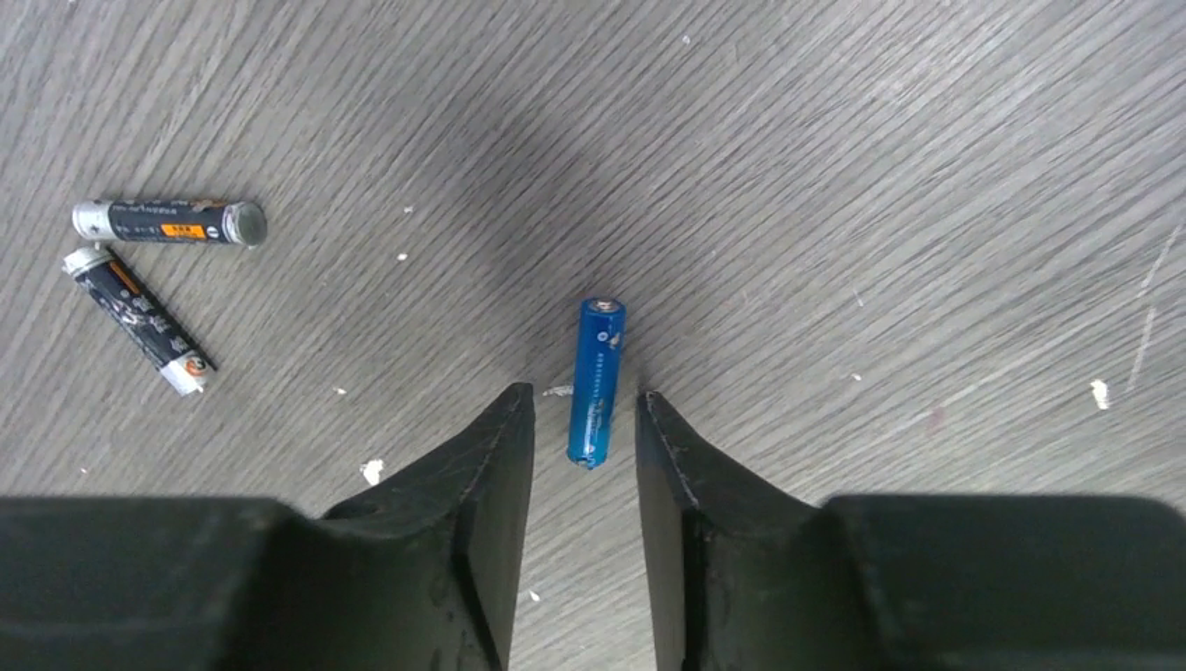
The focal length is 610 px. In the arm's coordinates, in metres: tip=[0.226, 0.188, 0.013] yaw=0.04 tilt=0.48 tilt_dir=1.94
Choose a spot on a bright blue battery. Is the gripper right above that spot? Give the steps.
Bright blue battery: pixel (603, 313)
Where the gripper would land: (584, 405)
Error right in the picture ≈ 0.005 m
Error up in the picture ≈ 0.025 m
Picture right, in the arm's axes = (cos(yaw), sin(yaw)) = (cos(0.04), sin(0.04)) = (0.999, 0.040)
Picture up, in the arm's axes = (-sin(yaw), cos(yaw)) = (-0.040, 0.999)
Move = error right × picture right + error up × picture up = 0.005 × (0.999, 0.040) + 0.025 × (-0.040, 0.999) = (0.004, 0.025) m
New position = tip + move = (0.226, 0.188) + (0.004, 0.025) = (0.230, 0.213) m
Length of the move = √(0.004² + 0.025²) = 0.025 m
Lined up (within 0.02 m)? 0.025 ≥ 0.02, so no
